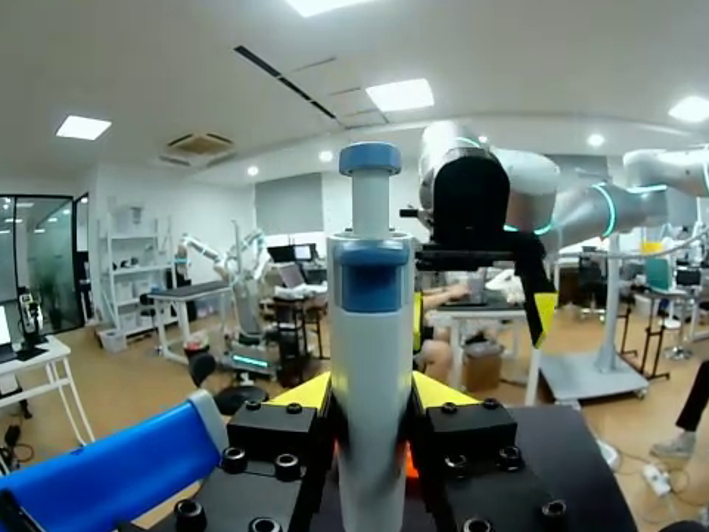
- Say whether the spot at x=509, y=360 sits closer to the lens than the spot at x=482, y=369 does. Answer yes or no.
- No
- Which is closest to the camera between the spot at x=241, y=98 and the spot at x=438, y=310?
- The spot at x=438, y=310
- I need to know if the spot at x=292, y=105 is closer than 6.4 feet to the camera. Answer yes or no.
- No
- How far is the spot at x=347, y=339 from where the picture was taken, in feet?
- ~0.3 feet
- Compute the norm of the vector from the spot at x=241, y=98 to the spot at x=347, y=339. I need it in feet.
- ~10.4 feet
- Could you estimate how far the spot at x=469, y=16 is from the camera, in feet?
- ~4.9 feet
